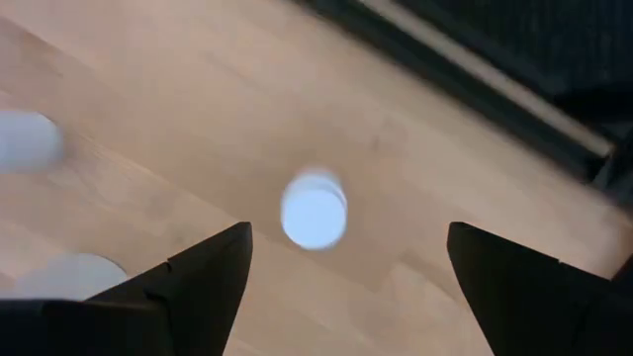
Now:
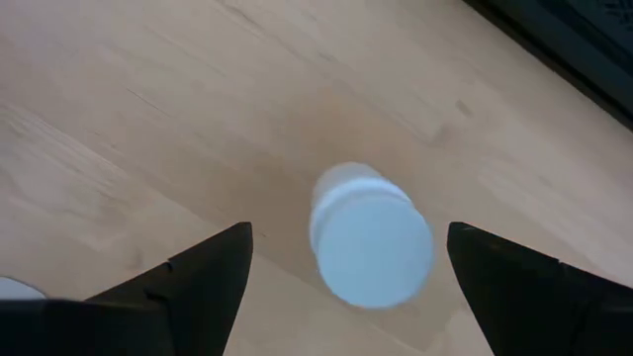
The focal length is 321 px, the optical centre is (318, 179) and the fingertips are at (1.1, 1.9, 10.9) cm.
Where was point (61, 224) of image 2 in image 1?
[126, 217]
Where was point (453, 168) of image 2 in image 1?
[384, 166]
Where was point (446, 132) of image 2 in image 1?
[377, 142]
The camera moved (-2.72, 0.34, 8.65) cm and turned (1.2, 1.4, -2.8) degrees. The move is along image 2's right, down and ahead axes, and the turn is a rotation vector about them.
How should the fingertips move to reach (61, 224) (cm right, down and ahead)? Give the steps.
Same point in image 1: (126, 217)
Lens distortion: small
Corrected for the turn = (126, 217) rotated by (-1.2, -1.4, 2.8) degrees = (113, 215)
Parallax in x = 113 − 61 = 52 px
Pixels from centre = 113 − 318 = -205 px
Depth = (focal length × move right − pixels from centre × move ahead) / parallax = (321 × (-2.72) − (-205) × 8.65) / 52 = (-873.12 − (-1773.25)) / 52 = 900.13 / 52 = 17.3 cm
Right of the camera ≈ -14.1 cm
Down from the camera ≈ 2.5 cm
Offset = (right, down, depth) − fingertips = (-14.1, 2.5, 17.3) − (1.1, 1.9, 10.9) = (-15.2, 0.6, 6.4) cm
If I closed now, would that point be between the fingertips? no
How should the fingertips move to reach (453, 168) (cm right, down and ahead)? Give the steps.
Same point in image 1: (384, 166)
Lens distortion: small
Corrected for the turn = (384, 166) rotated by (-1.2, -1.4, 2.8) degrees = (376, 176)
Parallax in x = 376 − 453 = -77 px
Pixels from centre = 376 − 318 = 58 px
Depth = (focal length × move right − pixels from centre × move ahead) / parallax = (321 × (-2.72) − 58 × 8.65) / (-77) = (-873.12 − 501.7) / (-77) = -1374.82 / (-77) = 17.9 cm
Right of the camera = (x − centre x) × depth / focal length = (453 − 318) × 17.9 / 321 = 7.5 cm
Down from the camera = (y − centre y) × depth / focal length = (168 − 179) × 17.9 / 321 = -0.6 cm
Offset = (right, down, depth) − fingertips = (7.5, -0.6, 17.9) − (1.1, 1.9, 10.9) = (6.4, -2.5, 7.0) cm
If I closed now, would that point be between the fingertips? no
